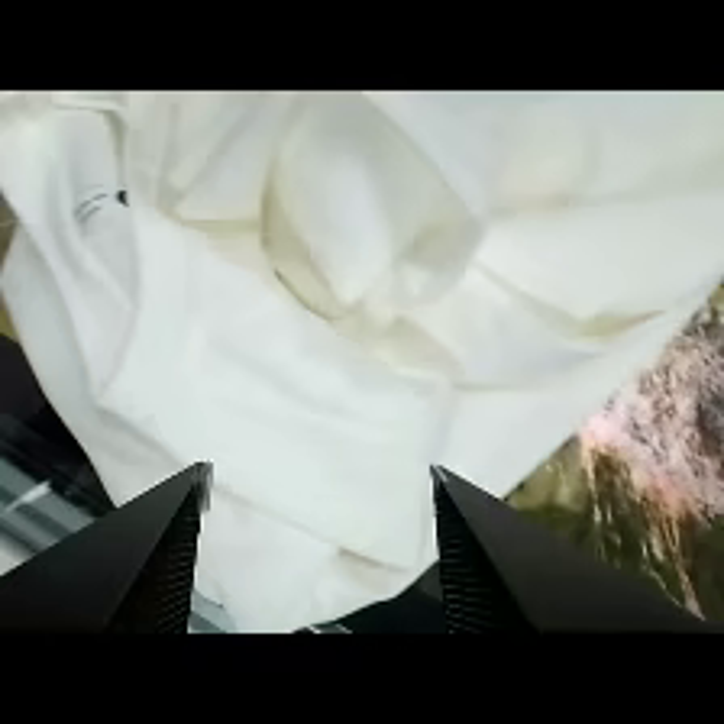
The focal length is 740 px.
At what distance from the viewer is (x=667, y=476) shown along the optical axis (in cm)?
37.7

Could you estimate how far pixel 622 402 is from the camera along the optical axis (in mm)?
385

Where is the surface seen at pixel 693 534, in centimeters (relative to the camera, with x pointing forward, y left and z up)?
(37.3, -19.0, -6.7)

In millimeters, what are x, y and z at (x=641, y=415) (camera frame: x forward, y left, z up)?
(381, -168, -7)

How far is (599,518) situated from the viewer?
0.384 meters

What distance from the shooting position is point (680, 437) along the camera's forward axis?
376mm

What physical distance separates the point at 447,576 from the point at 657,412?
0.248 metres

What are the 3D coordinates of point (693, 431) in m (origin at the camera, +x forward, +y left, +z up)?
(0.375, -0.191, -0.015)

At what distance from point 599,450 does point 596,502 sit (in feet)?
0.088

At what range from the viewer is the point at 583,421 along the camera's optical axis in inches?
15.19

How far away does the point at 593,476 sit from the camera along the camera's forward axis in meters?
0.386

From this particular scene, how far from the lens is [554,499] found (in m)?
0.390

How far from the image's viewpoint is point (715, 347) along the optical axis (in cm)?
37.2

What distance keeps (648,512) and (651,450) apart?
0.031 meters

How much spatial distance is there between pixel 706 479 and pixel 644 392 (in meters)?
0.052

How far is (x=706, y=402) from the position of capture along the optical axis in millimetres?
373
